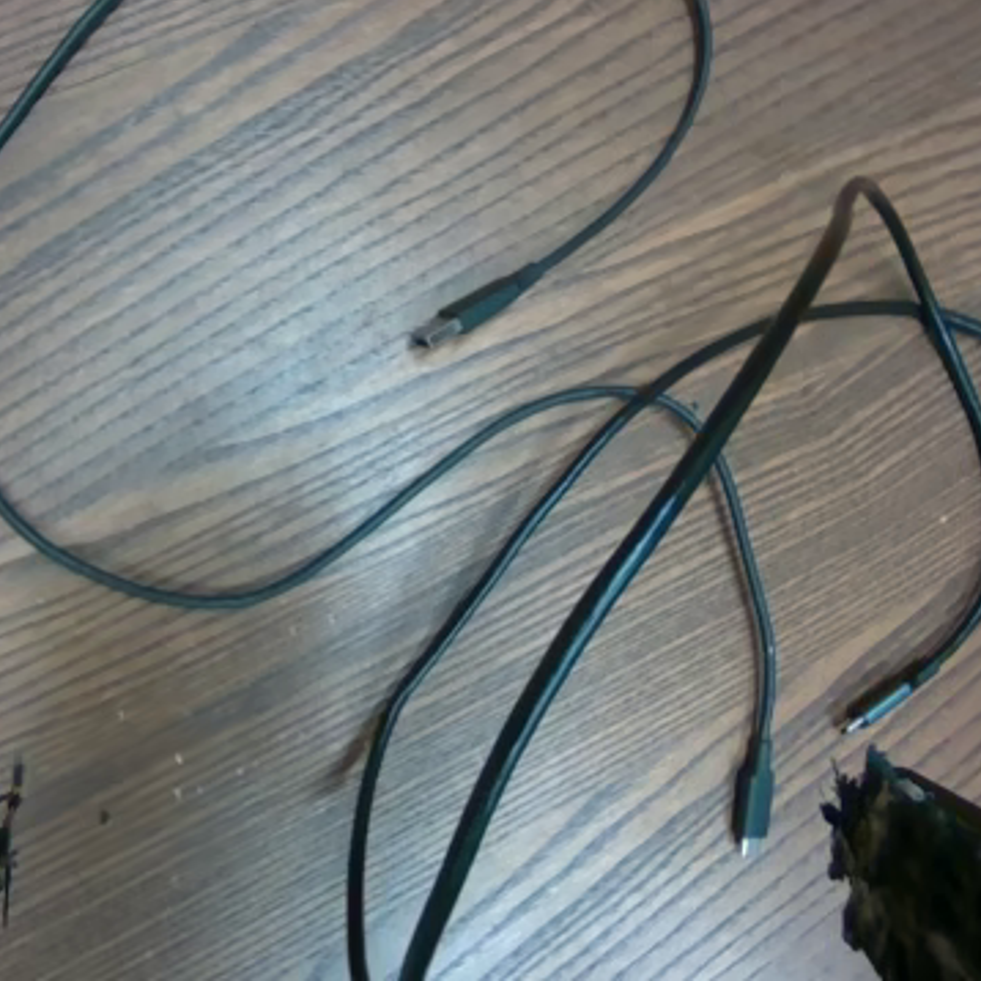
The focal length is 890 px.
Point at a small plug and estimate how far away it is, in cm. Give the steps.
Pixel: (754, 785)
Edges: (746, 856), (760, 742)
Apparent span = √((760 - 746)² + (856 - 742)²) = 115 px
Physical span ≈ 4.1 cm
Distance = focal length × physical span / apparent span = 890 × 4.1 / 115 = 31.7 cm
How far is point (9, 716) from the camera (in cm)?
27.3
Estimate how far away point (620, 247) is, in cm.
31.1
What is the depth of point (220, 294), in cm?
28.7
